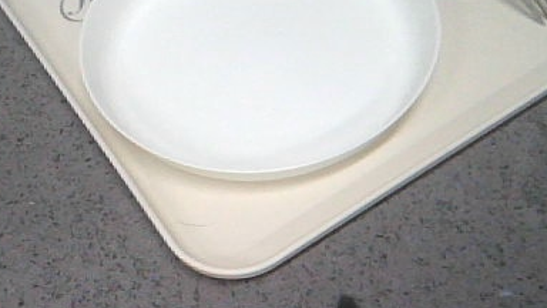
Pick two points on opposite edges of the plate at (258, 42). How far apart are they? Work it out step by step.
Physical size ~ 18.2 cm
Opposite edges: (80, 45), (438, 45)
Size in pixels = 438 - 80 = 358 px
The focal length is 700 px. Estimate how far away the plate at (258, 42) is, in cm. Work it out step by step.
Distance = focal length * physical size / size in pixels = 700 * 18.2 / 358 = 35.6 cm
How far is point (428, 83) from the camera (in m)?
0.351
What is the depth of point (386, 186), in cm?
31.4
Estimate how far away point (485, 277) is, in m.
0.295
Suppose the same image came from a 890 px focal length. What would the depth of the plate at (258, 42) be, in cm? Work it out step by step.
Distance = focal length * physical size / size in pixels = 890 * 18.2 / 358 = 45.2 cm
